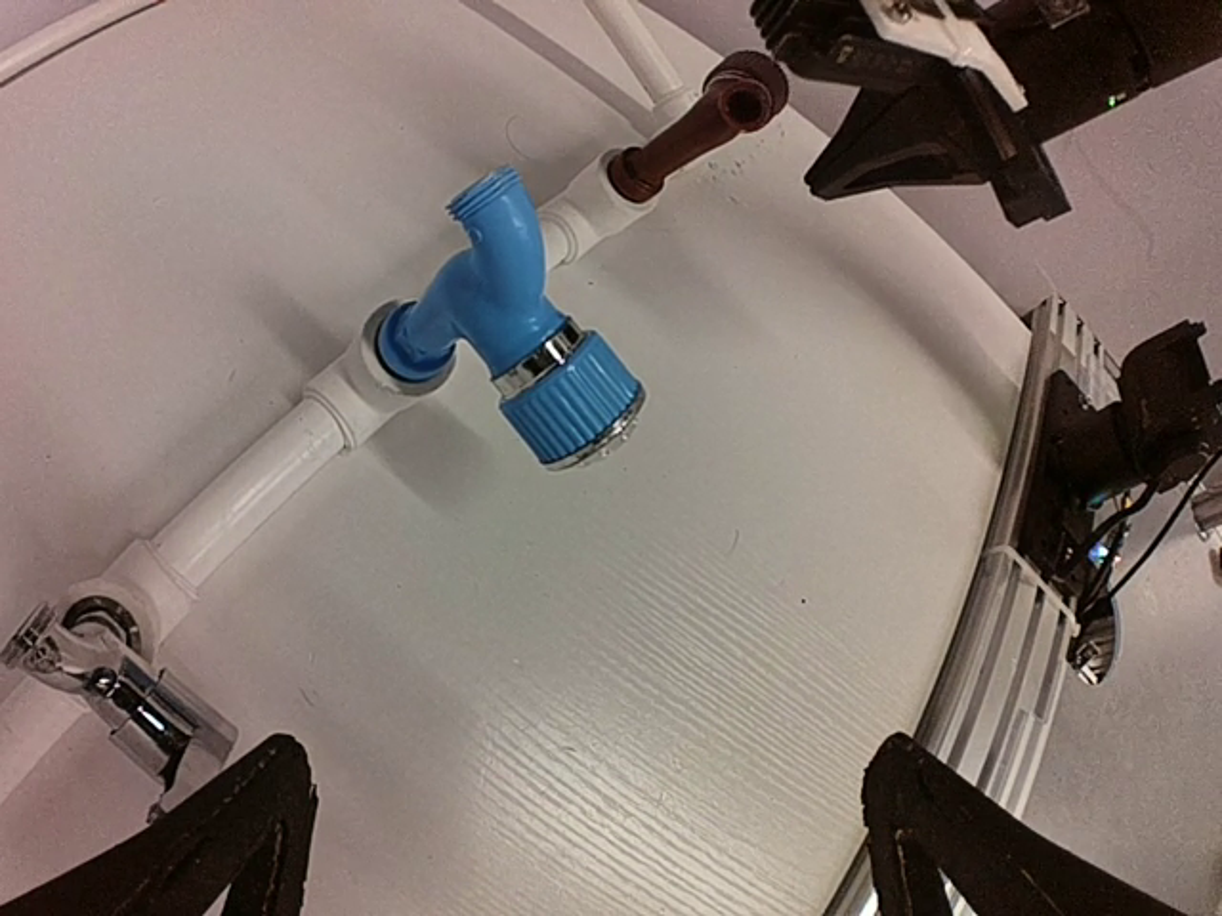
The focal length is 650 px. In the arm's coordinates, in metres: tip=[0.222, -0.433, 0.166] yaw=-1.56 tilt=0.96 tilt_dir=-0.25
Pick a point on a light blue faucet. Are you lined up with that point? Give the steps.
Light blue faucet: pixel (506, 344)
Going straight down, the gripper lands at: (453, 756)
Gap right in the picture ≈ -0.009 m, after correcting for the viewing angle (in raw pixels, the point is right of the landing spot)
Gap up in the picture ≈ 0.110 m
Picture right, in the arm's axes = (cos(yaw), sin(yaw)) = (cos(-1.56), sin(-1.56)) = (0.011, -1.000)
Picture up, in the arm's axes = (-sin(yaw), cos(yaw)) = (1.000, 0.011)
Move = gap right * picture right + gap up * picture up = -0.009 * (0.011, -1.000) + 0.110 * (1.000, 0.011) = (0.110, 0.010) m
Target = tip + move = (0.222, -0.433) + (0.110, 0.010) = (0.332, -0.423) m
Length of the move = sqrt(0.110^2 + 0.010^2) = 0.110 m
Lined up (within 0.02 m)? 0.110 >= 0.02, so no
